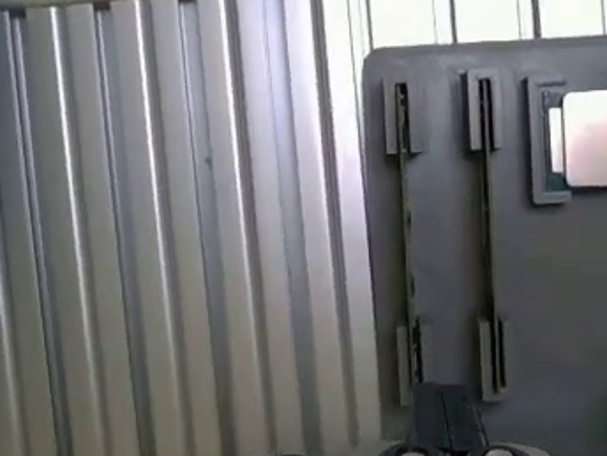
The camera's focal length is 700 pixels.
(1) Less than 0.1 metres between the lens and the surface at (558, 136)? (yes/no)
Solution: no
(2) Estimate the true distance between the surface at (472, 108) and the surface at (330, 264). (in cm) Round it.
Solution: 10 centimetres
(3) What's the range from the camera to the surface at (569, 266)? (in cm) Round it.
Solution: 31 centimetres
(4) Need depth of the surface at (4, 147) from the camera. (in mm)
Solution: 346 millimetres
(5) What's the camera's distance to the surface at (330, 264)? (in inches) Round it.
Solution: 13 inches
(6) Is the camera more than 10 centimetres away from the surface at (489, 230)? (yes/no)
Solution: yes
